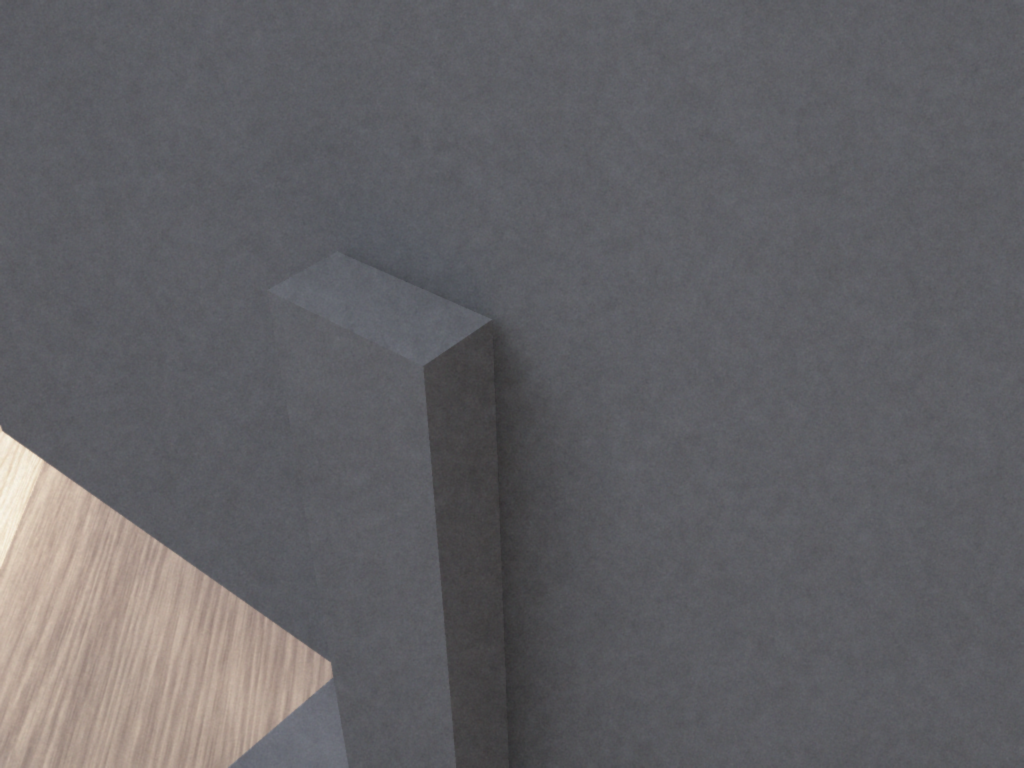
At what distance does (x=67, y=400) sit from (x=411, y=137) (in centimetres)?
28.5

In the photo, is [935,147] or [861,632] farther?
[861,632]

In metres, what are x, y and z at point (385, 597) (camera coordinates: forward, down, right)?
(0.341, 0.062, -0.037)

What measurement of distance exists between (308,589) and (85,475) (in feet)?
0.507

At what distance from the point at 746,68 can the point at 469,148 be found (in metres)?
0.077

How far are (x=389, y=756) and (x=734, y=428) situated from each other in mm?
202

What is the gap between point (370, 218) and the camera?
303 millimetres

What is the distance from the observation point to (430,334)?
28.4cm

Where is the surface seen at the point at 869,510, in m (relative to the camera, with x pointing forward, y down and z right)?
(0.242, 0.026, 0.074)

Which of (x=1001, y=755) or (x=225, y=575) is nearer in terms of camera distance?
(x=1001, y=755)

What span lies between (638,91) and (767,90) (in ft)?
0.093

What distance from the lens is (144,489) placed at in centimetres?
49.2

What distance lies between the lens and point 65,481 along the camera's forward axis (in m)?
0.672

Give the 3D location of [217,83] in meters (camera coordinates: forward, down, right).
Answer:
(0.318, -0.082, -0.080)

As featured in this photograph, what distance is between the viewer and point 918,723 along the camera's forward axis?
262mm

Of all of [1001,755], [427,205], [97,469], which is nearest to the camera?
[1001,755]

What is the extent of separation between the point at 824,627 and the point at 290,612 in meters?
0.248

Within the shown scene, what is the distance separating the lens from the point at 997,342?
205 mm

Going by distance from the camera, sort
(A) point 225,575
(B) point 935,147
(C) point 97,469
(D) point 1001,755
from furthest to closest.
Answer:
1. (C) point 97,469
2. (A) point 225,575
3. (D) point 1001,755
4. (B) point 935,147

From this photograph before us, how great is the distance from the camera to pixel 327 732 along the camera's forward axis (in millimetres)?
516

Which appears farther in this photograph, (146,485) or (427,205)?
(146,485)

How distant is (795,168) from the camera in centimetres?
21.4

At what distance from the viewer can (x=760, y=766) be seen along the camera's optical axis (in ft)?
1.010
